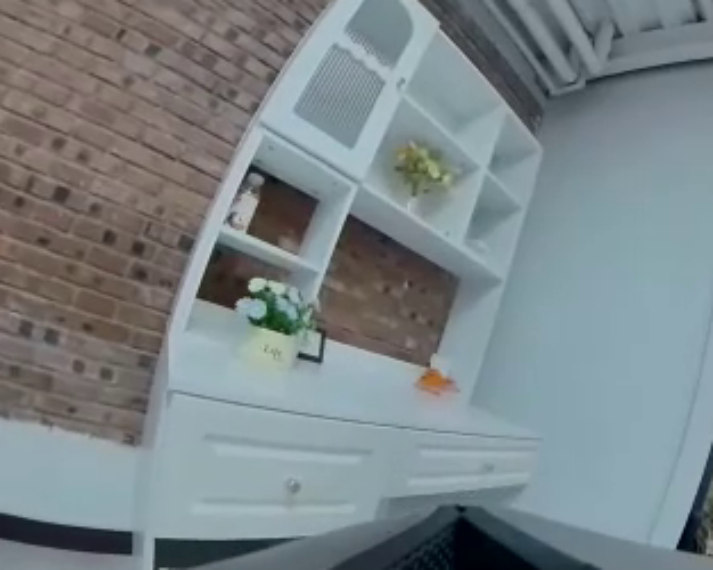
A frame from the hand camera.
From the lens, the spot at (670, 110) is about 117.9 cm away.
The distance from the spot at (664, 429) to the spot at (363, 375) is 106.9 cm.
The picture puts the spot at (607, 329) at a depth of 108.2 cm.
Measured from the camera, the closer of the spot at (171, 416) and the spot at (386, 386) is the spot at (171, 416).
